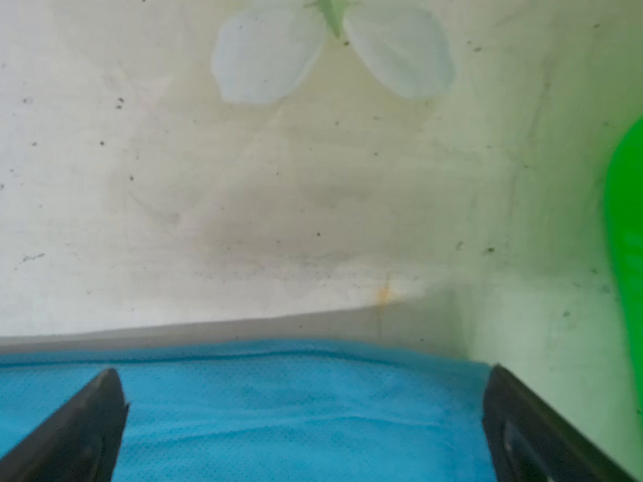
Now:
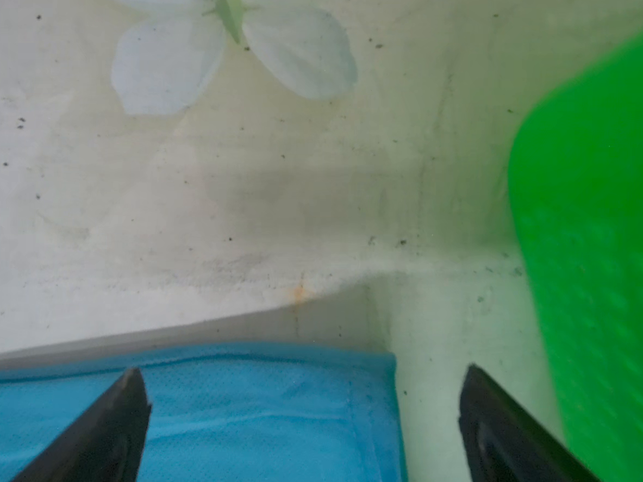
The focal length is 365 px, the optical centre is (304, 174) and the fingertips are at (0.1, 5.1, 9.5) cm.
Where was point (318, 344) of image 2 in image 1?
[406, 348]
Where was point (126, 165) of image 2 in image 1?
[220, 152]
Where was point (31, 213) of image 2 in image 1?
[123, 194]
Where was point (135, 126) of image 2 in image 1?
[231, 114]
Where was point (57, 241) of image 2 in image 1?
[147, 224]
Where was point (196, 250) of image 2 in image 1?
[284, 243]
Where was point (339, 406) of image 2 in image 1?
[435, 413]
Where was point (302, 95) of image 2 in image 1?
[398, 93]
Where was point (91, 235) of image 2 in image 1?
[181, 220]
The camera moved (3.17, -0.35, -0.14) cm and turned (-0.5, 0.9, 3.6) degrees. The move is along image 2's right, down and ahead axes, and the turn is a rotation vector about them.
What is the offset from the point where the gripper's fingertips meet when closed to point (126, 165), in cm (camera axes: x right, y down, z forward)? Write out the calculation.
In image 1: (220, 152)
Lens distortion: small
Corrected for the turn = (220, 152) rotated by (0.5, -0.9, -3.6) degrees = (213, 154)
Shift in x = 213 − 126 = 87 px
Pixels from centre = 213 − 304 = -91 px
Depth = (focal length × move right − pixels from centre × move ahead) ÷ shift = (365 × 3.17 − (-91) × (-0.14)) ÷ 87 = (1157.05 − 12.74) ÷ 87 = 1144.31 ÷ 87 = 13.2 cm
Right of the camera = (x − centre x) × depth ÷ focal length = (126 − 304) × 13.2 ÷ 365 = -6.4 cm
Down from the camera = (y − centre y) × depth ÷ focal length = (165 − 174) × 13.2 ÷ 365 = -0.3 cm
Offset = (right, down, depth) − fingertips = (-6.4, -0.3, 13.2) − (0.1, 5.1, 9.5) = (-6.5, -5.4, 3.7) cm
Between the fingers? no
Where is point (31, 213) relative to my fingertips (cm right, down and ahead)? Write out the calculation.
In image 1: (123, 194)
Lens distortion: small
Corrected for the turn = (123, 194) rotated by (0.5, -0.9, -3.6) degrees = (117, 203)
Shift in x = 117 − 31 = 86 px
Pixels from centre = 117 − 304 = -187 px
Depth = (focal length × move right − pixels from centre × move ahead) ÷ shift = (365 × 3.17 − (-187) × (-0.14)) ÷ 86 = (1157.05 − 26.18) ÷ 86 = 1130.87 ÷ 86 = 13.1 cm
Right of the camera = (x − centre x) × depth ÷ focal length = (31 − 304) × 13.1 ÷ 365 = -9.8 cm
Down from the camera = (y − centre y) × depth ÷ focal length = (213 − 174) × 13.1 ÷ 365 = 1.4 cm
Offset = (right, down, depth) − fingertips = (-9.8, 1.4, 13.1) − (0.1, 5.1, 9.5) = (-9.9, -3.7, 3.6) cm
Between the fingers? no
